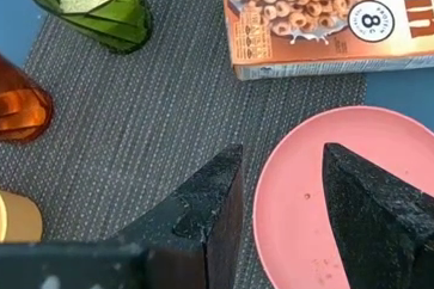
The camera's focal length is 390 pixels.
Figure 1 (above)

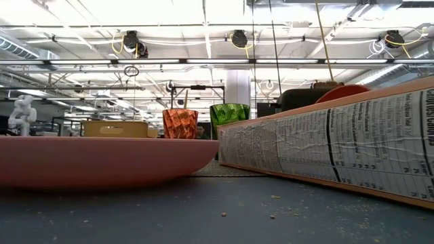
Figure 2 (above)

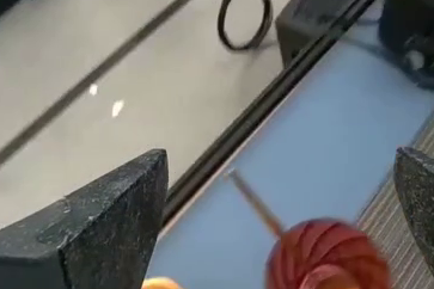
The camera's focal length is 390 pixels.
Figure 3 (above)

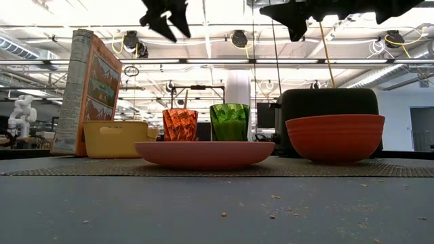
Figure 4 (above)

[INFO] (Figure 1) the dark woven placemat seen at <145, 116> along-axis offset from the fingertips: 26.2 centimetres
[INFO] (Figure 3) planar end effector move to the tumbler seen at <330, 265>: Right 4.3 centimetres; down 15.2 centimetres
